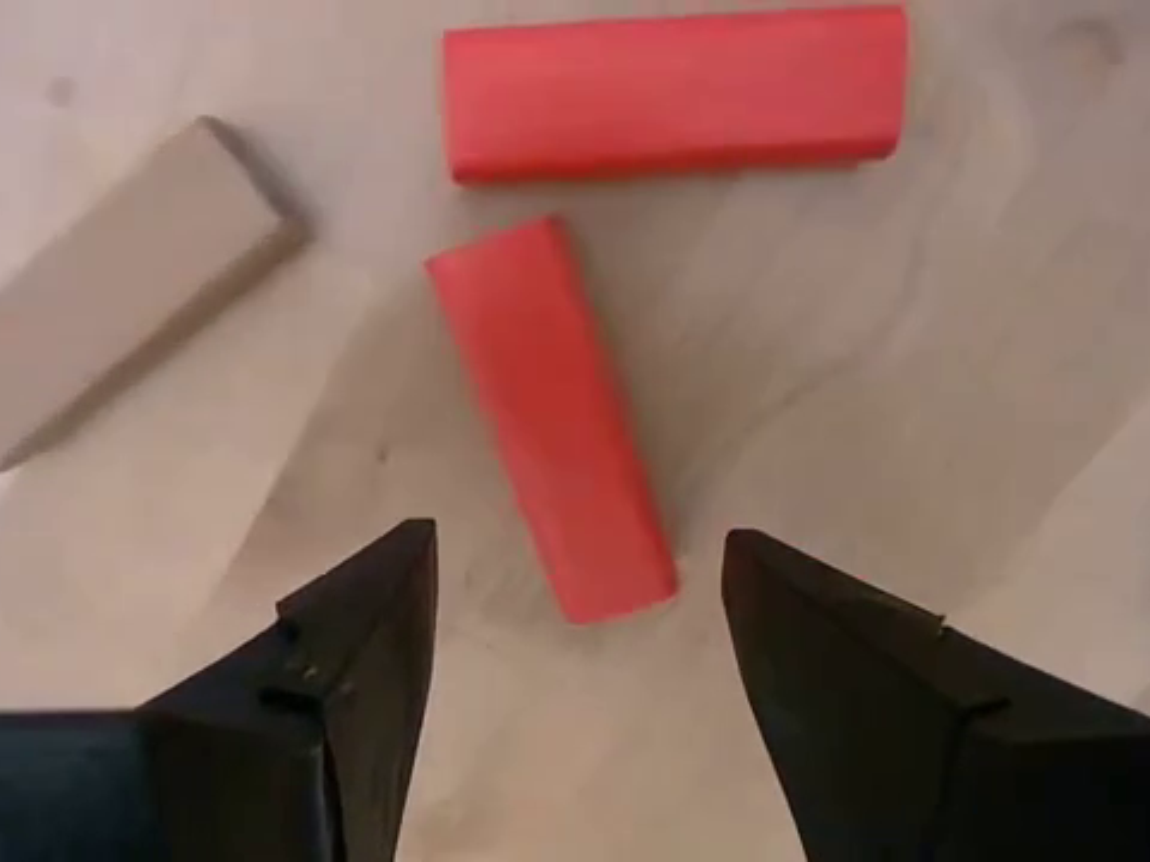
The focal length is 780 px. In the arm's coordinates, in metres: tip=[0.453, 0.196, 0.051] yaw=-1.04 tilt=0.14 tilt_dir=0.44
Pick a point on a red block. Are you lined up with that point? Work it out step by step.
Red block: at (554, 420)
Going straight down, the gripper lands at: (576, 501)
Gap right in the image ≈ -0.004 m
Gap up in the image ≈ 0.015 m
Image right, in the arm's axes = (cos(yaw), sin(yaw)) = (cos(-1.04), sin(-1.04)) = (0.506, -0.862)
Image up, in the arm's axes = (-sin(yaw), cos(yaw)) = (0.862, 0.506)
Move = gap right * image right + gap up * image up = -0.004 * (0.506, -0.862) + 0.015 * (0.862, 0.506) = (0.011, 0.011) m
Goal = tip + move = (0.453, 0.196) + (0.011, 0.011) = (0.464, 0.207) m
Length of the move = sqrt(0.011^2 + 0.011^2) = 0.016 m
Lined up (within 0.02 m)? 0.016 < 0.02, so yes
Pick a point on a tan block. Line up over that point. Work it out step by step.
Tan block: at (99, 286)
Going straight down, the gripper lands at: (576, 501)
Gap right in the image ≈ -0.084 m
Gap up in the image ≈ 0.040 m
Image right, in the arm's axes = (cos(yaw), sin(yaw)) = (cos(-1.04), sin(-1.04)) = (0.506, -0.862)
Image up, in the arm's axes = (-sin(yaw), cos(yaw)) = (0.862, 0.506)
Move = gap right * image right + gap up * image up = -0.084 * (0.506, -0.862) + 0.040 * (0.862, 0.506) = (-0.008, 0.093) m
Goal = tip + move = (0.453, 0.196) + (-0.008, 0.093) = (0.445, 0.289) m
Length of the move = sqrt((-0.008)^2 + 0.093^2) = 0.093 m
Already lined up (within 0.02 m)? 0.093 >= 0.02, so no
